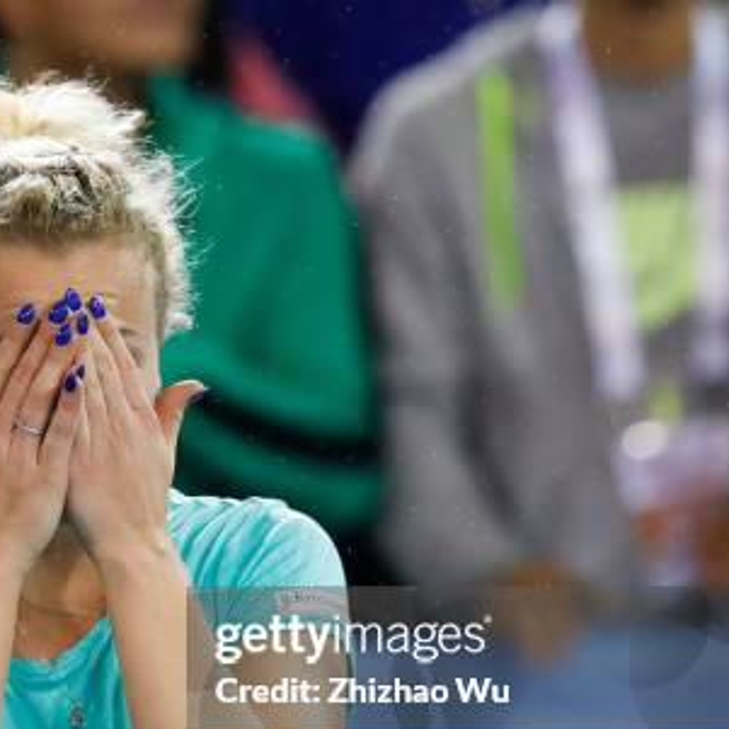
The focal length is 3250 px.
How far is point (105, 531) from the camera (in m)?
1.97
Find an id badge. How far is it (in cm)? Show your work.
Pixel: (679, 485)
Edge pixels: (652, 584), (696, 415)
Apparent size = √((696 − 652)² + (584 − 415)²) = 175 px
Real size ≈ 14.5 cm
Distance = focal length × real size ÷ apparent size = 3250 × 14.5 ÷ 175 = 269.3 cm
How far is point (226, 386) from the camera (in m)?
2.64
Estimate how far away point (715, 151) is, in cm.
270.3
